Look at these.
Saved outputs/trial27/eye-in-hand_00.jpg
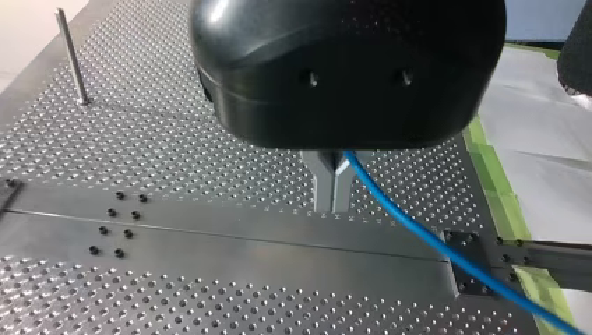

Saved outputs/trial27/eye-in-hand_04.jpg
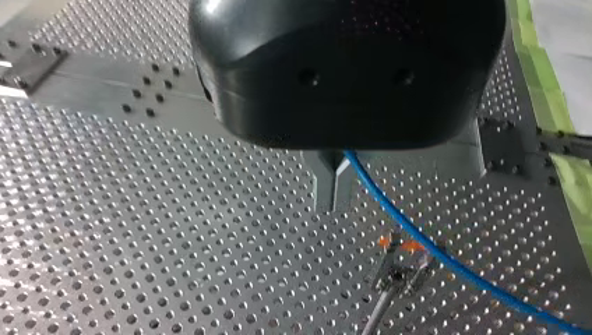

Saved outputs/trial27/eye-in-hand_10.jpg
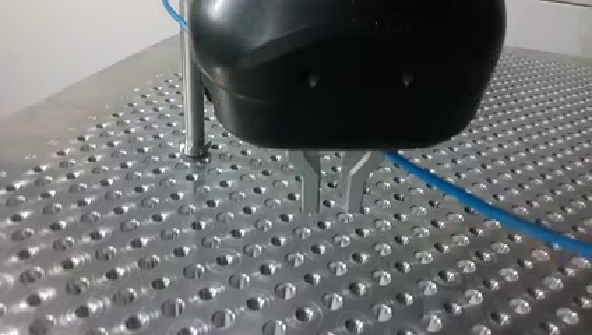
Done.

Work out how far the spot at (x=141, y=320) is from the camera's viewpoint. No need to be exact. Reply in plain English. The spot at (x=141, y=320) appears at a camera distance of 0.16 meters.
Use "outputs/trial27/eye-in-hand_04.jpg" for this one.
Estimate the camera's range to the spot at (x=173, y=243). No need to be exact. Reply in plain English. In camera coordinates, the spot at (x=173, y=243) has a depth of 0.42 meters.
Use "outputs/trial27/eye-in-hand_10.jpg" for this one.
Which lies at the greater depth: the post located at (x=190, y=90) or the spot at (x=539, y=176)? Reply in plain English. In terms of distance to the camera, between the post located at (x=190, y=90) and the spot at (x=539, y=176) the larger belongs to the spot at (x=539, y=176).
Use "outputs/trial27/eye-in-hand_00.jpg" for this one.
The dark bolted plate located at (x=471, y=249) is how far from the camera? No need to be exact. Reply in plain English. The distance from the camera to the dark bolted plate located at (x=471, y=249) is 0.58 meters.
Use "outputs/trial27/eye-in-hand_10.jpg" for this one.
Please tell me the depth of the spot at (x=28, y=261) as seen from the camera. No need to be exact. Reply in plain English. Seen from the camera, the spot at (x=28, y=261) lies at a depth of 0.18 meters.
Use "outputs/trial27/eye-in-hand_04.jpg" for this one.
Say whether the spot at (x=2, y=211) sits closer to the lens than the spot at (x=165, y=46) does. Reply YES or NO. YES
